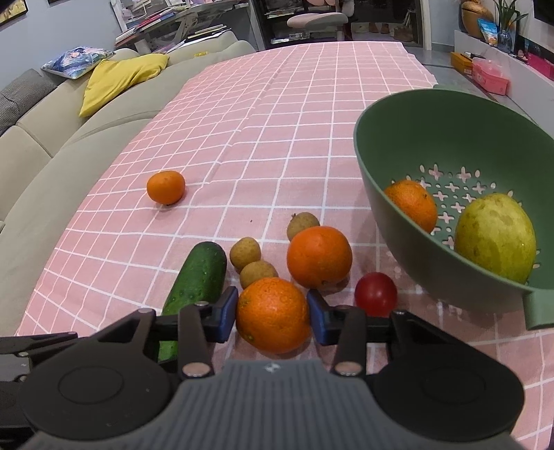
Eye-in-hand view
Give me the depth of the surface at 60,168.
Roughly 547 mm.

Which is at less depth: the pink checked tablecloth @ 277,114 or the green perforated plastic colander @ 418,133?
The green perforated plastic colander.

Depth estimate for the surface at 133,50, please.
Roughly 1325 mm.

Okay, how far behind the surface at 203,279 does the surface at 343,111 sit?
Roughly 173 mm.

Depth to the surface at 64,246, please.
Roughly 301 mm.

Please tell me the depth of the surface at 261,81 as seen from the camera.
Roughly 484 mm.

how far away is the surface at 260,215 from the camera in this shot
Roughly 238 mm.

